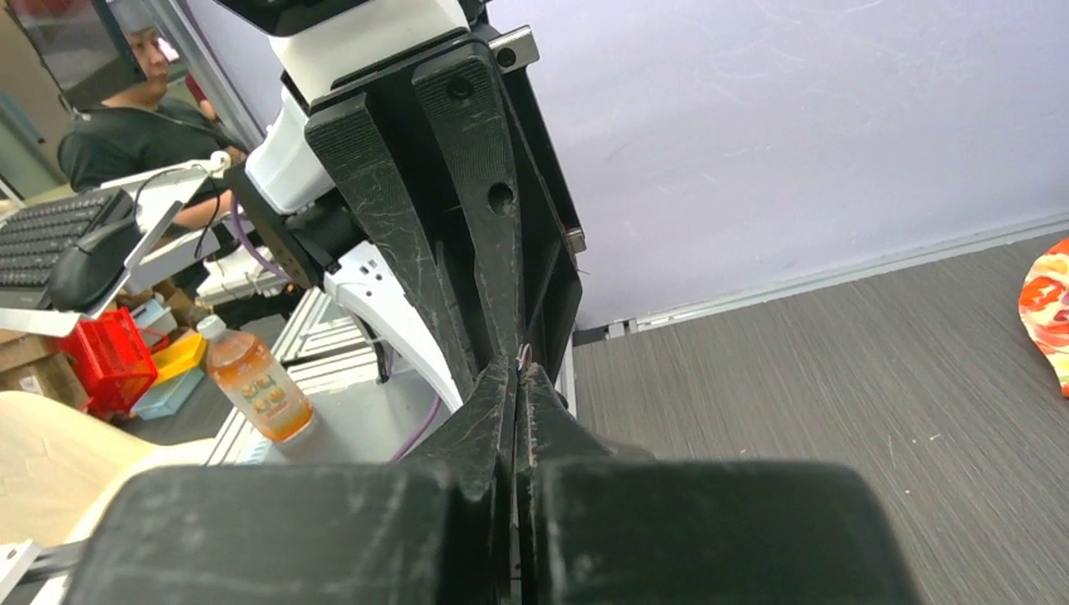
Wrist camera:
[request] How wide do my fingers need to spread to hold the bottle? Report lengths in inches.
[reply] 2.9
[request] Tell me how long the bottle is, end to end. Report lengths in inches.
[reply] 8.0
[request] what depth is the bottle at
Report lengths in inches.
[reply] 28.7
